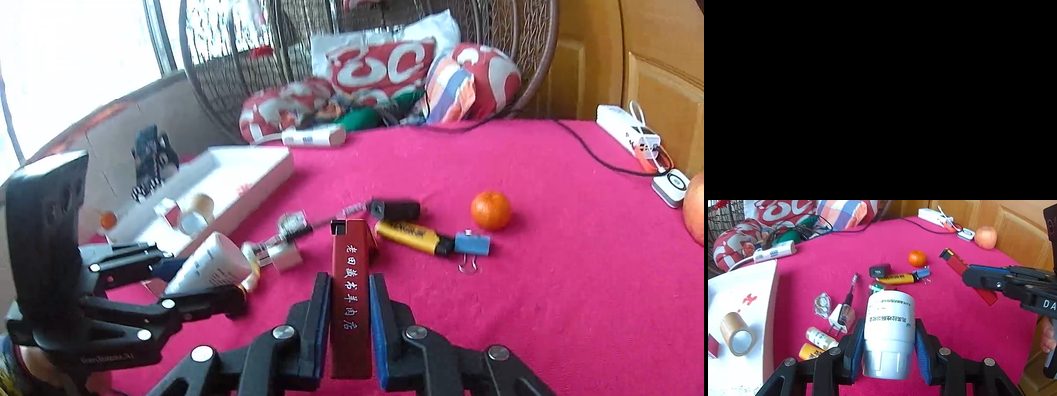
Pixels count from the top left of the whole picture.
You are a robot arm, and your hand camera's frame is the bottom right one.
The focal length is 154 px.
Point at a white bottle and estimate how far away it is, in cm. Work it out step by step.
Position in the image: (889, 323)
Edge pixels: (863, 333), (915, 336)
Span in pixels = sqrt((915 - 863)**2 + (336 - 333)**2) = 52 px
Physical span ~ 3.4 cm
Distance from the camera = focal length * physical span / span in pixels = 154 * 3.4 / 52 = 10.1 cm
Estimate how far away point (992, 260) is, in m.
0.392
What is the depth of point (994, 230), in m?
0.400
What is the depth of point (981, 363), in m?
0.066
